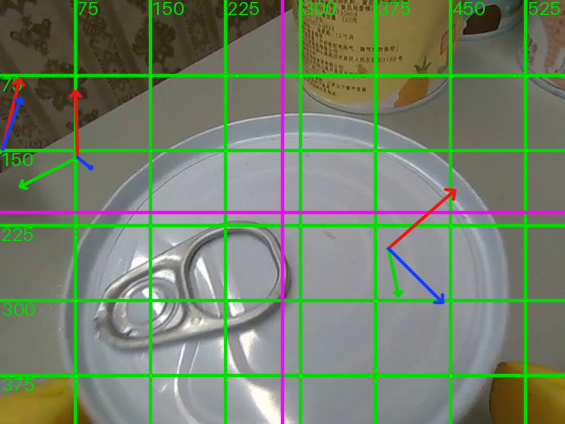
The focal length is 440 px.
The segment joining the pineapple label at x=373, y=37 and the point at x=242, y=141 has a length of 3 in.
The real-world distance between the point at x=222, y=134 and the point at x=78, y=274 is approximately 2 in.
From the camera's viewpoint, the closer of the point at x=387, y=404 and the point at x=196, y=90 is the point at x=387, y=404.
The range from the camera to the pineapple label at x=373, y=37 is 7 in.
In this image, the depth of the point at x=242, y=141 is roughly 4 in.
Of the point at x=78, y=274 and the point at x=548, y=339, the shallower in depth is the point at x=78, y=274.
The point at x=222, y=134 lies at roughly 4 in from the camera.
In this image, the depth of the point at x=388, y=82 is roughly 7 in.
